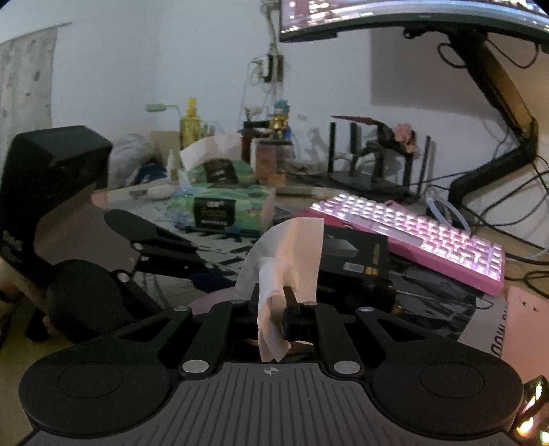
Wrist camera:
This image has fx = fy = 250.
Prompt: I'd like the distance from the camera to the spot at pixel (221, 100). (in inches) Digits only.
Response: 44.3

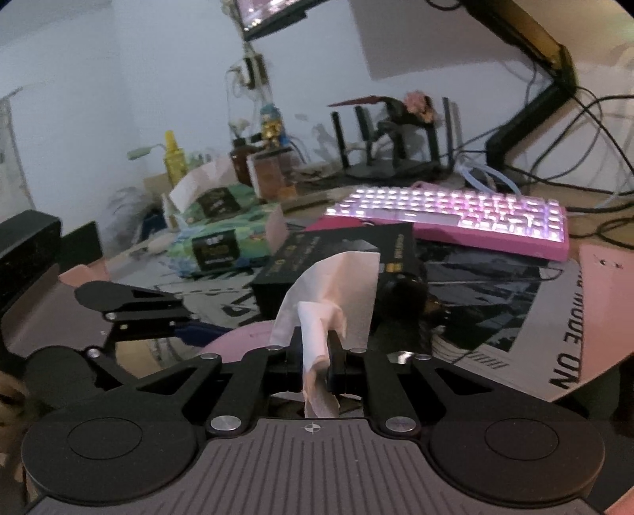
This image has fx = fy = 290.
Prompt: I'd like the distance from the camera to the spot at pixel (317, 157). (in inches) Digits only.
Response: 32.6

